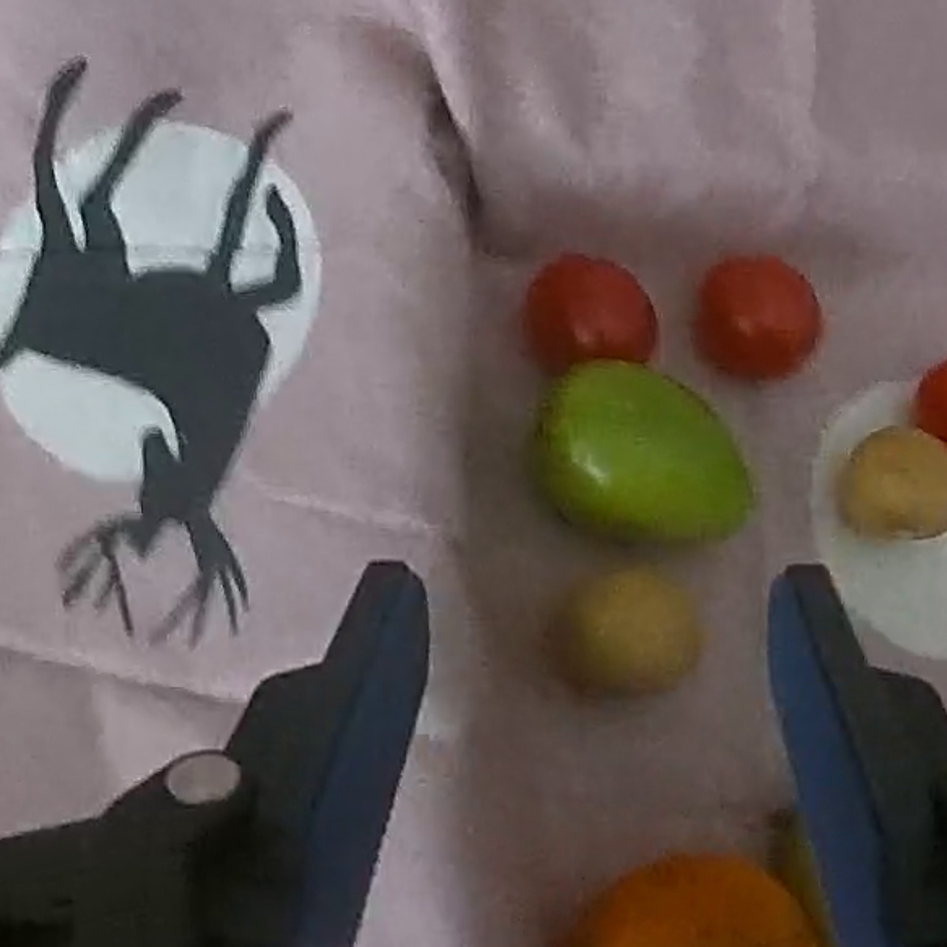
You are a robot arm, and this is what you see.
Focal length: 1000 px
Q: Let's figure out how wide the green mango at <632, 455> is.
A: 0.040 m
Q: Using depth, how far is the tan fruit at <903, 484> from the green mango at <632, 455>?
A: 0.066 m
